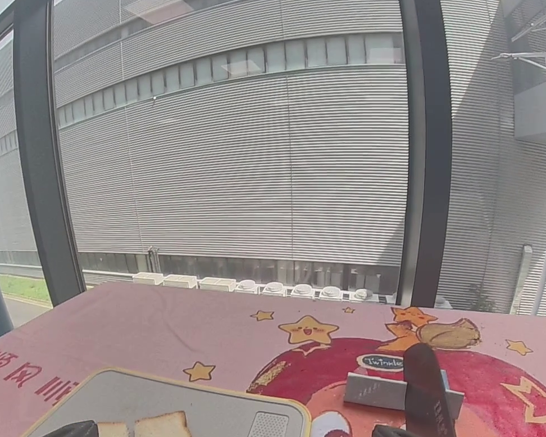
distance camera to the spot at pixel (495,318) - 400 millimeters.
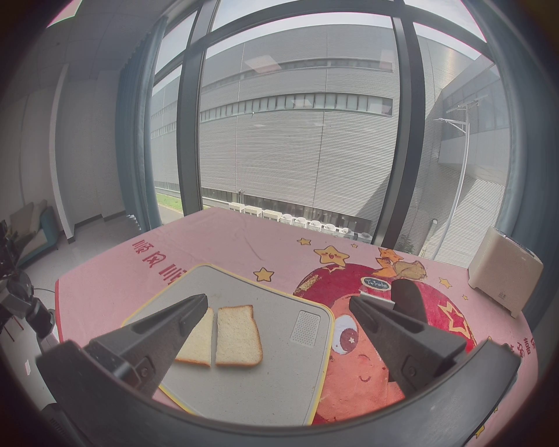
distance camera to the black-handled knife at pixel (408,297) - 157 millimeters.
